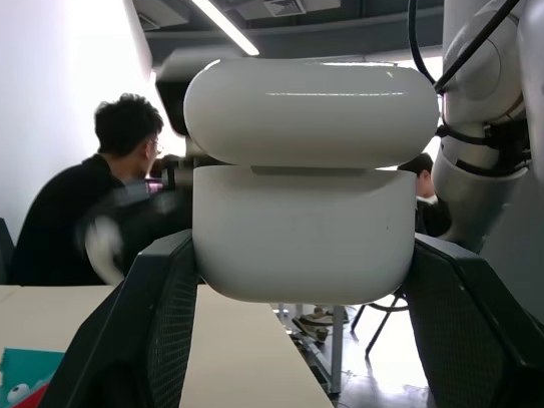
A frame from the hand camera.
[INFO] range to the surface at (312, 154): 3.1 in
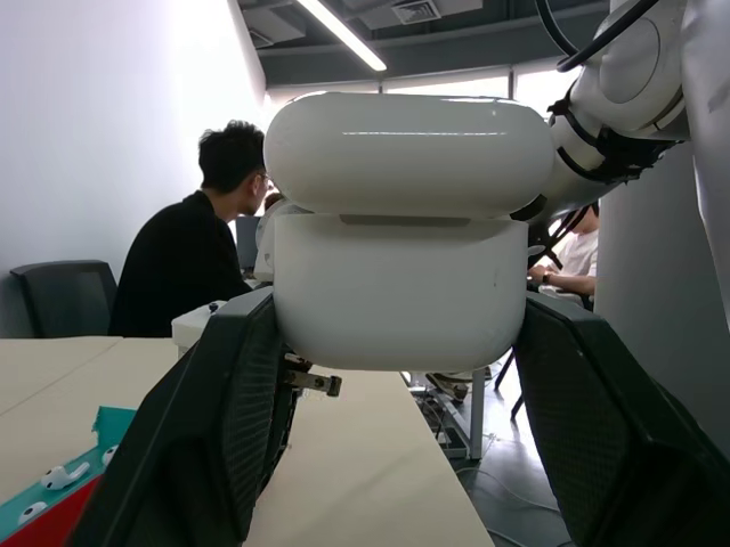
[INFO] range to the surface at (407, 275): 3.4 in
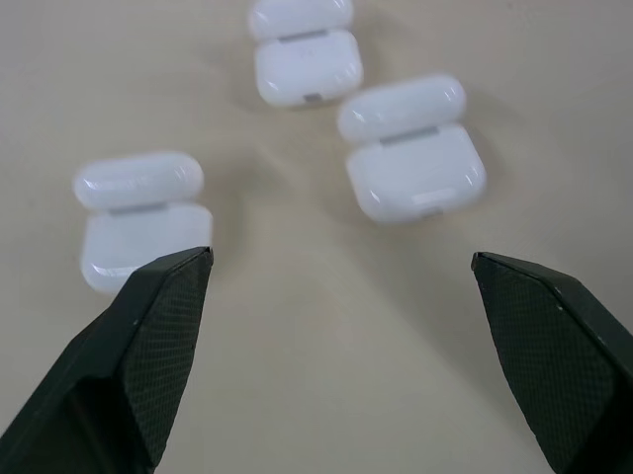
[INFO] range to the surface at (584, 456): 2.4 in
